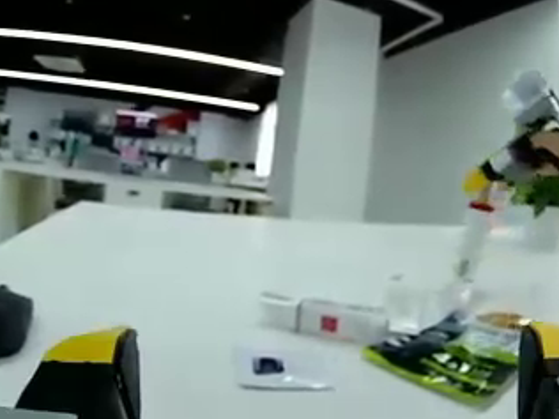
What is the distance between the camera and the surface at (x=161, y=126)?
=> 5.076 m.
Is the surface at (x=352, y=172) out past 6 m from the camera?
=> No.
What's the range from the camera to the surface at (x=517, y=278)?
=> 0.560 m.
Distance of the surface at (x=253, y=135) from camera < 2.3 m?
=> No.
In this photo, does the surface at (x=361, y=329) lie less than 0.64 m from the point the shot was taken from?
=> Yes.
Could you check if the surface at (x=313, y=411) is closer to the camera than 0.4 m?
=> Yes.
